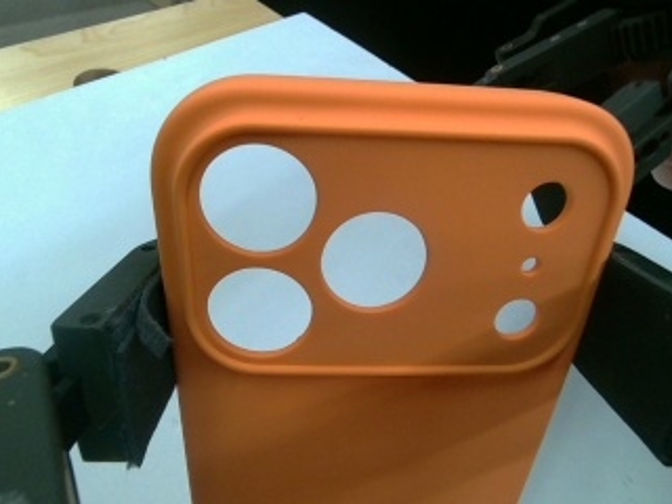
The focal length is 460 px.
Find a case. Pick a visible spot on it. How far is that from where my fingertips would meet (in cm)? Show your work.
Where the fingertips would meet: pixel (365, 260), depth ~ 11.2 cm
Case: pixel (385, 418), depth ~ 8.0 cm
Forward = object depth - fingertip depth = 8.0 - 11.2 = -3.2 cm
Right of the fingertips ~ 0.1 cm
Down from the fingertips ~ 2.7 cm
Distance = sqrt(forward**2 + right**2 + down**2) = sqrt((-3.2)**2 + 0.1**2 + 2.7**2) = 4.2 cm
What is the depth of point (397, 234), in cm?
33.9
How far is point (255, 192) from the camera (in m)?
0.33
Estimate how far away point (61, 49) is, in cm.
41.2
